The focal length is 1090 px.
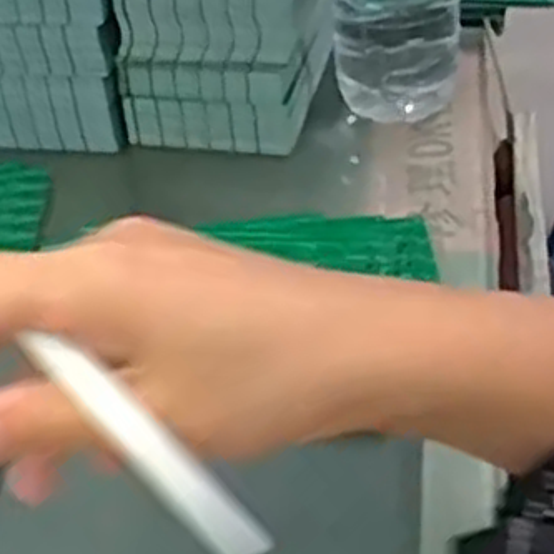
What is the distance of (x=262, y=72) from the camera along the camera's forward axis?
529mm

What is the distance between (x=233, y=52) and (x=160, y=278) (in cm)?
26.7

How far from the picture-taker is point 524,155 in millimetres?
631

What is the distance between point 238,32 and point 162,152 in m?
0.085

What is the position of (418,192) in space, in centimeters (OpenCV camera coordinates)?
(7.0, -4.2, 53.6)

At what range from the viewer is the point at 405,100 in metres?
0.572

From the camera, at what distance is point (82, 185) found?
1.899 ft

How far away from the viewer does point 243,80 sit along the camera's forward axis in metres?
0.534

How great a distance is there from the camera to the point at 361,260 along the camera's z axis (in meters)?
0.471

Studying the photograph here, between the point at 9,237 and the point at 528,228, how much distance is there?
27.1 cm

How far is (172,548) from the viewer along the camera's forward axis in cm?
41.4

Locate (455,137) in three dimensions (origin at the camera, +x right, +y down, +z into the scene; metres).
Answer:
(0.092, -0.073, 0.560)

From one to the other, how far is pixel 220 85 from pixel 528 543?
31.2 centimetres

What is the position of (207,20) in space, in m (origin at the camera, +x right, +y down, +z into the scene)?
(-0.034, -0.124, 0.516)

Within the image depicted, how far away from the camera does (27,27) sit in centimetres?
52.8

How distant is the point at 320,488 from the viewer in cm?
41.2

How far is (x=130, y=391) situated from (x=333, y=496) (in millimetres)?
149
